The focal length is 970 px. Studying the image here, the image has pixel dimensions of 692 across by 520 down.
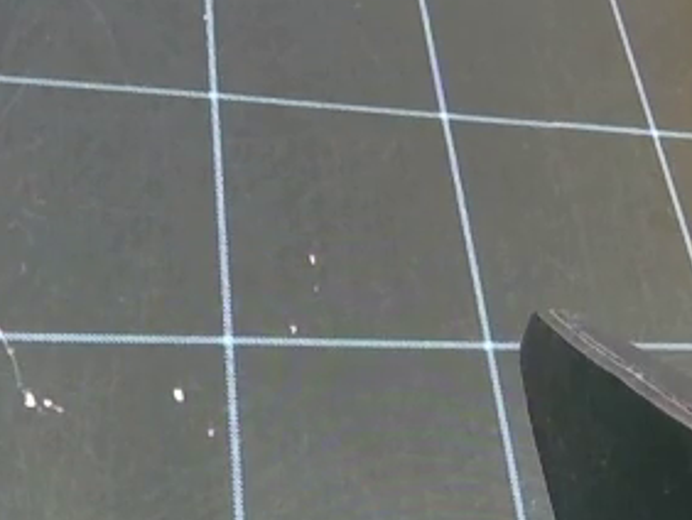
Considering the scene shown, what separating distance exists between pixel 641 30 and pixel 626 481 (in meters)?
0.424

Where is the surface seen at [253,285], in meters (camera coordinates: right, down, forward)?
(-0.035, 0.009, 0.361)

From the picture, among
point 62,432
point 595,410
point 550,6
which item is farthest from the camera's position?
point 550,6

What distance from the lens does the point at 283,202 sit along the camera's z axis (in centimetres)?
38.2

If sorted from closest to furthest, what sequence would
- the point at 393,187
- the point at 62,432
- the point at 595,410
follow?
the point at 595,410
the point at 62,432
the point at 393,187

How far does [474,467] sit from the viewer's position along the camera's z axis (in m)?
0.358

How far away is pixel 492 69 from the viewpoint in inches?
17.73

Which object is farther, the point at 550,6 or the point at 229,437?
the point at 550,6

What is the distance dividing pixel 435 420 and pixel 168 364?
0.330 ft

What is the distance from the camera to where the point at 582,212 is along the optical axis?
0.429 meters

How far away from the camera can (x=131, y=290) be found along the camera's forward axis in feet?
1.129

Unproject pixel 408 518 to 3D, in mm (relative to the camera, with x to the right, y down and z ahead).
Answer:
(21, 90, 341)

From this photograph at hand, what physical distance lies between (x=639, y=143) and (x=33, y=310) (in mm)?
287

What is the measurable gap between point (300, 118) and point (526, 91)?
114 mm

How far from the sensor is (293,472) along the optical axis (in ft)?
1.097

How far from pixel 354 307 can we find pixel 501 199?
0.090 metres

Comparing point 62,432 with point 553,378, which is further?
point 62,432

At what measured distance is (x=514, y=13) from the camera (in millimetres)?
473

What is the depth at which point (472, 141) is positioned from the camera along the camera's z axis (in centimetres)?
42.7

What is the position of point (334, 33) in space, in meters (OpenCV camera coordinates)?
(-0.005, -0.102, 0.430)

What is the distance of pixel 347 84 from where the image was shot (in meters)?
0.418

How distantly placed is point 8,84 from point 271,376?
15.3 cm
